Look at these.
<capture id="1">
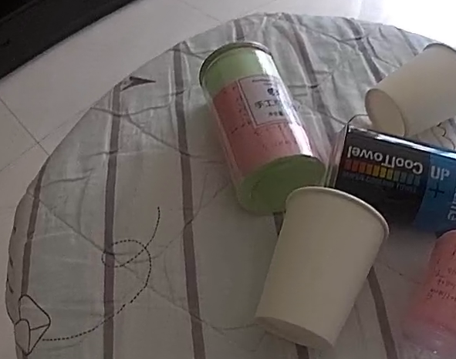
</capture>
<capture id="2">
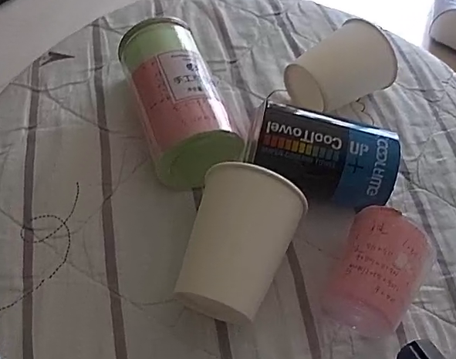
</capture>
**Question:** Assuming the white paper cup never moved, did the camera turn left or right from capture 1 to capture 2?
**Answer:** right

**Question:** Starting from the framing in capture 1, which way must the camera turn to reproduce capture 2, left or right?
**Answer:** right

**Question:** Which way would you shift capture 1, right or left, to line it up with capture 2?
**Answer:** left

